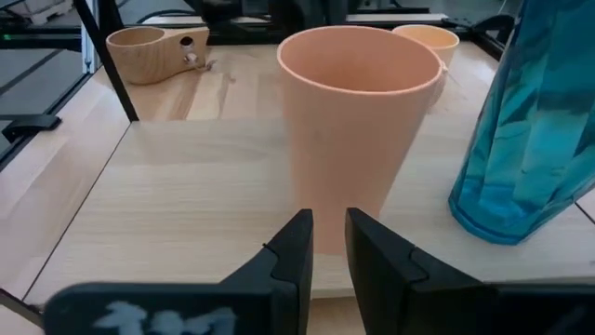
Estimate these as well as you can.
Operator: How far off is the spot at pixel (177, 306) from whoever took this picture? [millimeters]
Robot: 35 millimeters
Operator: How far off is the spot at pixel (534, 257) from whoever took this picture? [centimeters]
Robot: 20.9 centimeters
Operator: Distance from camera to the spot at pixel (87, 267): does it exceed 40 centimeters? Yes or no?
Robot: no
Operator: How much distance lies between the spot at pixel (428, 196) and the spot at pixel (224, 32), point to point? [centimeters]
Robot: 51.6 centimeters
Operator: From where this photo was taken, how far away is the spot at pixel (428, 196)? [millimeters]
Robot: 250 millimeters
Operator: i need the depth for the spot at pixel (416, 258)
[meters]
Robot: 0.067 meters
